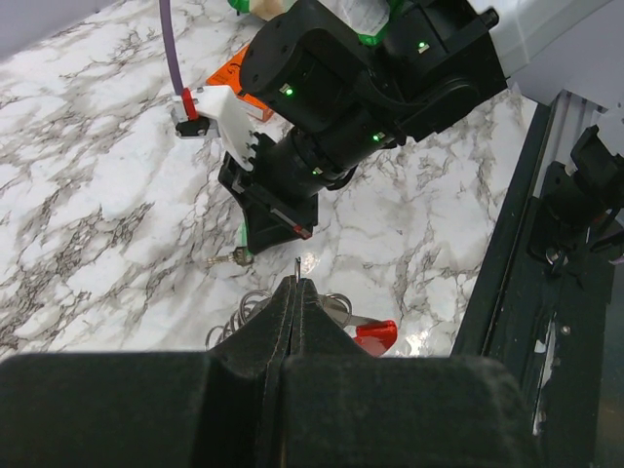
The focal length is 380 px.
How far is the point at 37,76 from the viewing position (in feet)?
1.722

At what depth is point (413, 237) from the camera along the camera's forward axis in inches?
19.02

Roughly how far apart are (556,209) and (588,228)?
53 millimetres

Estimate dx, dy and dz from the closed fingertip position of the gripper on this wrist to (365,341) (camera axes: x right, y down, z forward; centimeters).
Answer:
(3.0, 2.9, 2.9)

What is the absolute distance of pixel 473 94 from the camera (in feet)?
0.817

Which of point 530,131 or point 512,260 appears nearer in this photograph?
point 512,260

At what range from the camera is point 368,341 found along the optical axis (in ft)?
0.588

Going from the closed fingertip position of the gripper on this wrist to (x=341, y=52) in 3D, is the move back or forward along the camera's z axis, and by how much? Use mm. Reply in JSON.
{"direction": "forward", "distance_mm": 88}

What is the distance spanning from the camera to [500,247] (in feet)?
1.637

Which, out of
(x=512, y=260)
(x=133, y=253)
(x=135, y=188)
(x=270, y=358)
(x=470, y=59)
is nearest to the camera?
(x=270, y=358)

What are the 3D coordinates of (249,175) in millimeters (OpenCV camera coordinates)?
(-55, -52, 320)

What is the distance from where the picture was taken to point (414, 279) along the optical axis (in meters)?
0.451

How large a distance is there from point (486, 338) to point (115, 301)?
40.0 cm

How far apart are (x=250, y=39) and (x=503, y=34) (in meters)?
0.516

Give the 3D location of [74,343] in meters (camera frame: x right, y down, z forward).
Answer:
(-0.226, 0.099, 0.355)

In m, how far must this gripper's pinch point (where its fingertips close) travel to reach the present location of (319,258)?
0.296

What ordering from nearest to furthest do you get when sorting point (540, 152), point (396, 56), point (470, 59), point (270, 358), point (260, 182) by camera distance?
1. point (270, 358)
2. point (470, 59)
3. point (396, 56)
4. point (260, 182)
5. point (540, 152)

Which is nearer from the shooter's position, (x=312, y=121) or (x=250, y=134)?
(x=312, y=121)

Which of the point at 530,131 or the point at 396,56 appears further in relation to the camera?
the point at 530,131

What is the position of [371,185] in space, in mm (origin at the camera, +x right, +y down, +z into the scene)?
(77, -72, 517)

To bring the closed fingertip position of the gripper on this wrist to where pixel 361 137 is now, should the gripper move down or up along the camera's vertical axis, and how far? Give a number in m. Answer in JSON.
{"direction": "up", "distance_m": 0.096}

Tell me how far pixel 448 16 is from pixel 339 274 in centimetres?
27.3

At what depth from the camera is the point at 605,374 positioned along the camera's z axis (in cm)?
42.3

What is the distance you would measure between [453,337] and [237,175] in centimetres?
29.0

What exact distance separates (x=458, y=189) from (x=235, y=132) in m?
0.350

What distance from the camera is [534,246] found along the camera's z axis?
50.3 cm

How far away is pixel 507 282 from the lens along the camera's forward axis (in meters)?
0.472
